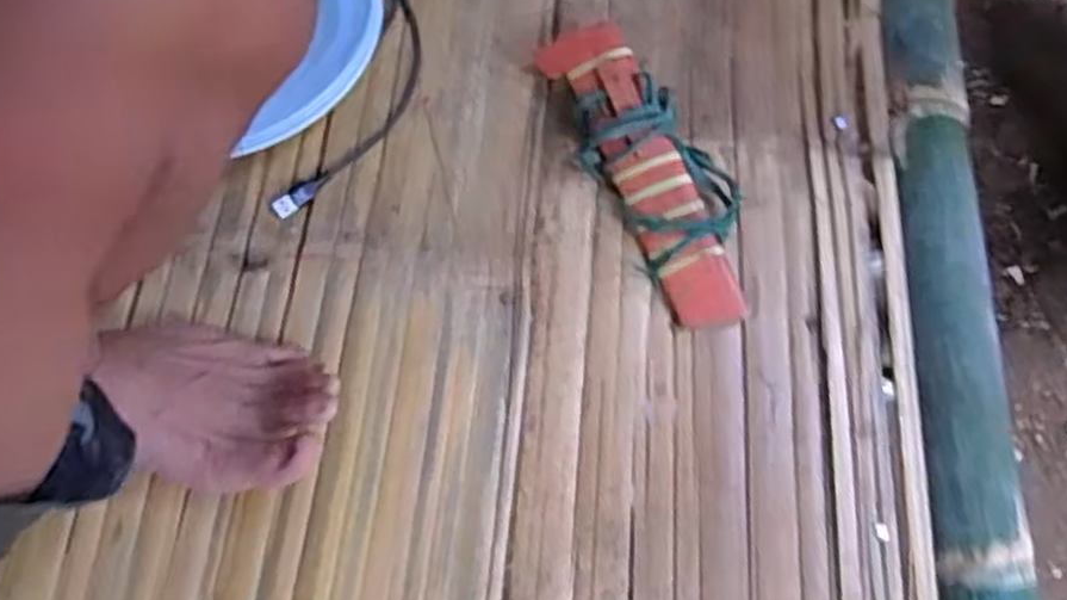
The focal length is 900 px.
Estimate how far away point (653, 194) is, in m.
0.607
